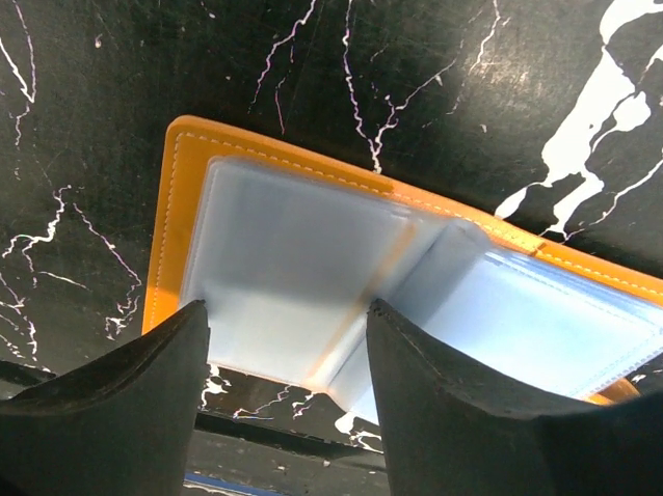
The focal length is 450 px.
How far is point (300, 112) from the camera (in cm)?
10.8
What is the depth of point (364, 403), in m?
0.176
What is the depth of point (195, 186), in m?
0.124
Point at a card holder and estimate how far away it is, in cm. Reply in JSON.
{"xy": [295, 239], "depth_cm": 12.8}
